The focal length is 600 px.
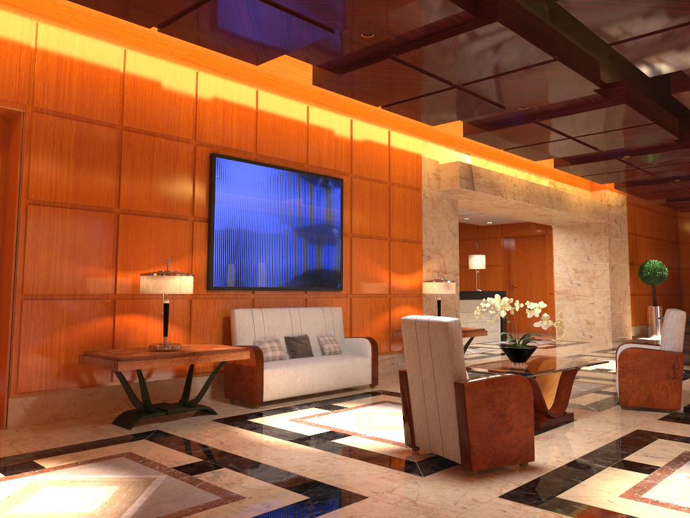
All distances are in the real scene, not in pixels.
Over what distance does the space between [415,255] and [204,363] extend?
3.83 meters

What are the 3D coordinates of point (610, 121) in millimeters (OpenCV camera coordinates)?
(3365, -1437, 7577)

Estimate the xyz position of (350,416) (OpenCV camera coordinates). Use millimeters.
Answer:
(52, 1640, 5404)

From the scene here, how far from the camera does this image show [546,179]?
12345 millimetres

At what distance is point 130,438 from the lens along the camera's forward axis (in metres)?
4.58

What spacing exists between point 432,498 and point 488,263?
1444 cm

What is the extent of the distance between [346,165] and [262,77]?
5.34ft

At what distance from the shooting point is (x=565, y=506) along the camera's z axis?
10.3 feet

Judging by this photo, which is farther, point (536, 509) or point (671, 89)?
point (671, 89)

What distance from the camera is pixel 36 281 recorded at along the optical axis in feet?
16.5

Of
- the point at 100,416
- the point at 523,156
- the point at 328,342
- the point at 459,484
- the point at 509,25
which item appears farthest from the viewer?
the point at 523,156

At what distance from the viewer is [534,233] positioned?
53.6ft

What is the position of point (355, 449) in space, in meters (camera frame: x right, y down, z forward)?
(0.07, 1.53, 4.28)

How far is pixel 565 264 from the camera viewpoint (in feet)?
47.0

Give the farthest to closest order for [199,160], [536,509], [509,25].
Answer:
[199,160] → [509,25] → [536,509]

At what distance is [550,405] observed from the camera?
530 cm

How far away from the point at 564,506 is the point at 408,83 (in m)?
4.32

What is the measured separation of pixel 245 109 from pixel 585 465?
4892 millimetres

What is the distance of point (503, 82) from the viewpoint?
618 cm

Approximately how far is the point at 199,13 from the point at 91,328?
2.89 meters

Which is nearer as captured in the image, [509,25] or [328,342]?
[509,25]

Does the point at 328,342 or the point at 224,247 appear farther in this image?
the point at 328,342

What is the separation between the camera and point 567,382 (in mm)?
5331
